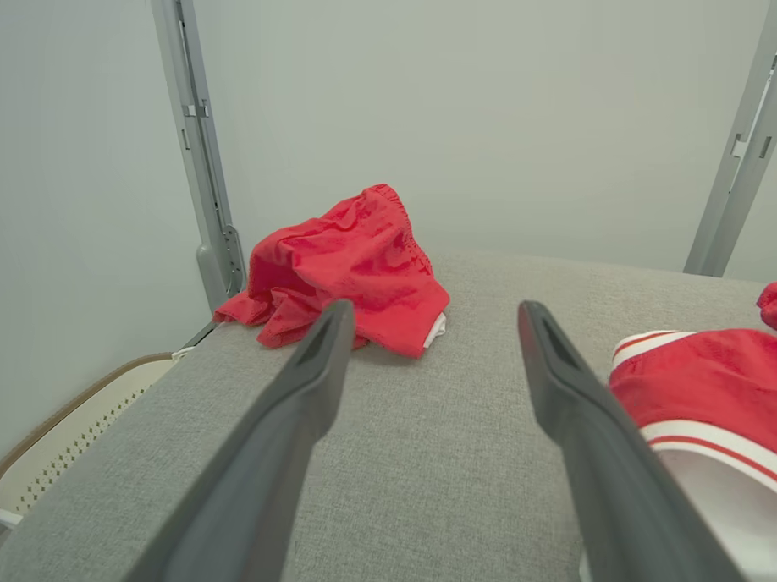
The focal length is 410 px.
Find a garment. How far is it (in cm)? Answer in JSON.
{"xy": [351, 256], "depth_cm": 32.3}
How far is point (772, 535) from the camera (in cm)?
16.0
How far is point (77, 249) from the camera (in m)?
0.551
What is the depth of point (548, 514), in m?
0.225
